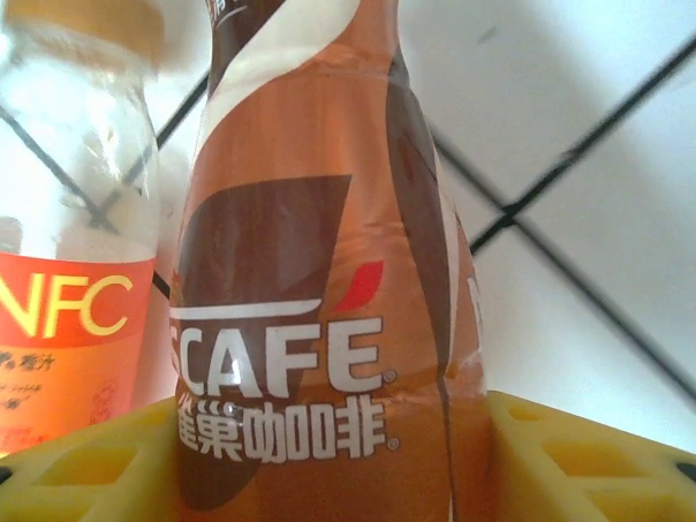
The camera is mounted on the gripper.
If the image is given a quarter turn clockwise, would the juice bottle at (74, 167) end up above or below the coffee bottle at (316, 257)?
above
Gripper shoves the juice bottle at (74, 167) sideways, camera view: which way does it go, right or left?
left
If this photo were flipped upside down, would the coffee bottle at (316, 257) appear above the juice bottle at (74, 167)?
yes
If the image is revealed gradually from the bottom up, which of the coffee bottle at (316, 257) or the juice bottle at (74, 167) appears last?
the juice bottle
